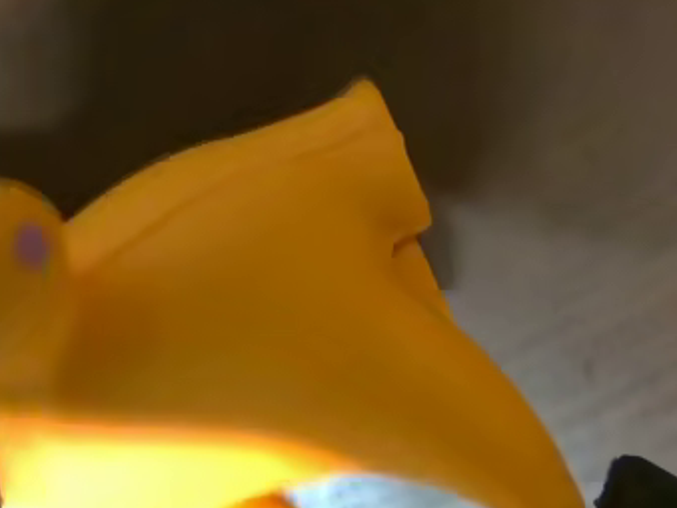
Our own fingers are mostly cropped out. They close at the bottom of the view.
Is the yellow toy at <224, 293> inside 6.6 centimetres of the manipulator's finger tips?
yes

